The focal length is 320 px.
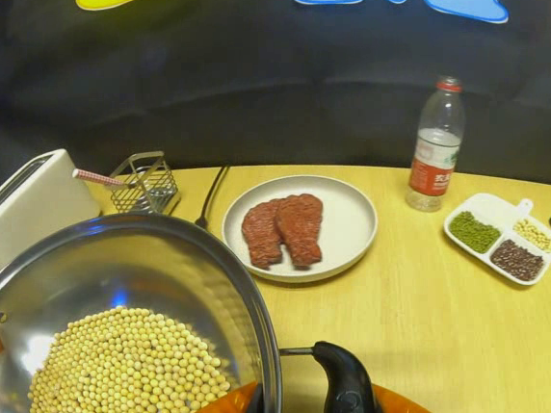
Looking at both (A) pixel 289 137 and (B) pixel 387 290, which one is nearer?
(B) pixel 387 290

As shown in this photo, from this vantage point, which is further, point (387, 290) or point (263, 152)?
point (263, 152)

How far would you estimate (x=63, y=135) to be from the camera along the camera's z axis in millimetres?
528

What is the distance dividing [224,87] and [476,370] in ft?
1.902

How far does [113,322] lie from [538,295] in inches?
18.53

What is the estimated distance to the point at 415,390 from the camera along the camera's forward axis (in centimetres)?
21.5

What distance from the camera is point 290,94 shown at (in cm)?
50.2

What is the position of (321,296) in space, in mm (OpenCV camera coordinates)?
(51, 114, 332)

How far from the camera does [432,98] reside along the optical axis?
1.135ft

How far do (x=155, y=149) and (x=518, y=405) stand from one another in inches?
28.26

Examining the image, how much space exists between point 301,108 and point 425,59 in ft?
0.763

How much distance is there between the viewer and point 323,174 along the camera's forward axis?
0.545 m

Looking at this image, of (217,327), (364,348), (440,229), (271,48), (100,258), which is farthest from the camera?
(271,48)

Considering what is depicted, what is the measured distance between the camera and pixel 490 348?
0.750 feet

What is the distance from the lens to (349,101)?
49.3 cm

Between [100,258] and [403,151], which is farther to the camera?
[403,151]

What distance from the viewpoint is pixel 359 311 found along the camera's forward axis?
0.305 meters

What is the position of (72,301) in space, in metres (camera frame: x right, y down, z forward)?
(-0.186, 0.085, 0.222)

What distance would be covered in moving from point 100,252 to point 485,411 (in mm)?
384

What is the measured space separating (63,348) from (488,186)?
667mm

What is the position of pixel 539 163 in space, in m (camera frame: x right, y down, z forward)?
(0.512, -0.133, 0.444)

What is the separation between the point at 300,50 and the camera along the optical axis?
44.4 centimetres

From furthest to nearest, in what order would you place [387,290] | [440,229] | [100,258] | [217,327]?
1. [440,229]
2. [387,290]
3. [100,258]
4. [217,327]
